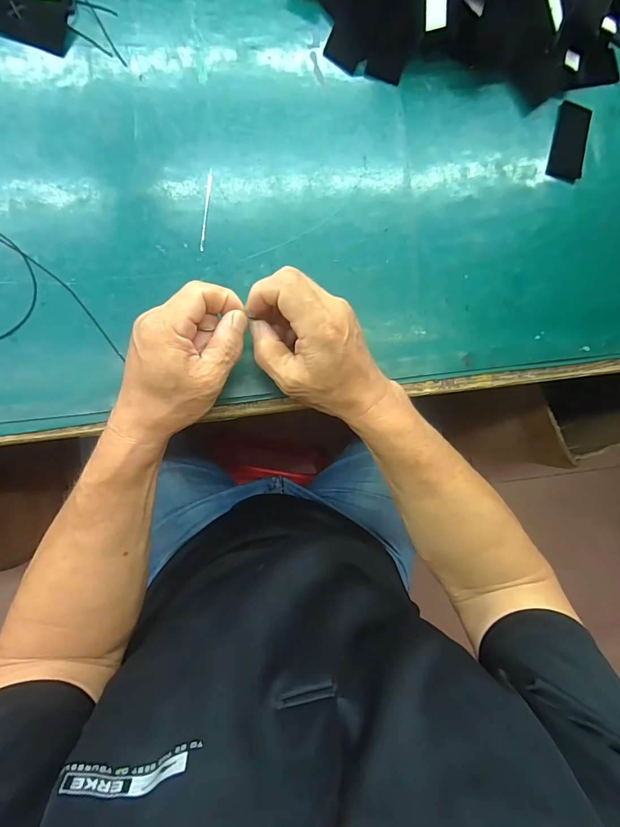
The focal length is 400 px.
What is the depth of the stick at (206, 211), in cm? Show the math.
Endpoints: (211, 170), (201, 252)
Actual span ≈ 7.3 cm
Span in pixels = √((211 − 201)² + (252 − 170)²) = 83 px
Distance from the camera = focal length × actual span ÷ span in pixels = 400 × 7.3 ÷ 83 = 35.2 cm
